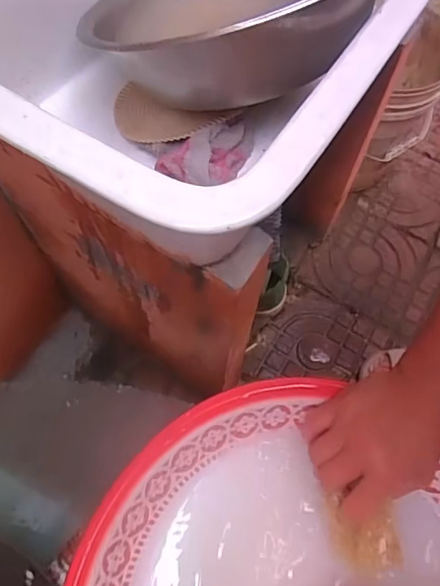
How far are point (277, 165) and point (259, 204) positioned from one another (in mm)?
38

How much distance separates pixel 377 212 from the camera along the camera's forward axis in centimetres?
121.1

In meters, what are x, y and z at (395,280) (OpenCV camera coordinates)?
(0.404, -0.037, 1.152)

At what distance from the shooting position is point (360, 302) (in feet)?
3.726

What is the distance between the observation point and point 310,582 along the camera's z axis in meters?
0.486

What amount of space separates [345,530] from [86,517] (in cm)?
27.4

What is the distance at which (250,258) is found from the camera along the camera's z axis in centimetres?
50.4

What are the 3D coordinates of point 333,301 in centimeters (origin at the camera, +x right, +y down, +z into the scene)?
(25.7, 1.1, 113.3)

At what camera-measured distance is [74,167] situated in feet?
1.149

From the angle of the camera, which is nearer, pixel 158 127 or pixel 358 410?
pixel 358 410

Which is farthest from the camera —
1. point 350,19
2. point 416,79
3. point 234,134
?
point 416,79

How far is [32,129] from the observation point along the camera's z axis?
360 millimetres

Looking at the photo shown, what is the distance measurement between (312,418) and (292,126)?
26.3cm

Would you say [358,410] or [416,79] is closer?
[358,410]

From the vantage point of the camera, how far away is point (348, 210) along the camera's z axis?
3.977ft

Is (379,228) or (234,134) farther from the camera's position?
(379,228)

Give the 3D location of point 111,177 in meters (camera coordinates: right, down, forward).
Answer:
(-0.079, -0.085, 0.351)

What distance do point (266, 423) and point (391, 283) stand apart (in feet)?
2.451

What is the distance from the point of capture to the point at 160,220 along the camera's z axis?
0.339 m

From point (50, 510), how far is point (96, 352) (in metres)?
0.475

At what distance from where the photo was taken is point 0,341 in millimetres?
814

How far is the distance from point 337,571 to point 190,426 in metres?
0.188

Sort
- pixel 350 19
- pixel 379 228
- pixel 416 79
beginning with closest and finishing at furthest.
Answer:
pixel 350 19 → pixel 416 79 → pixel 379 228
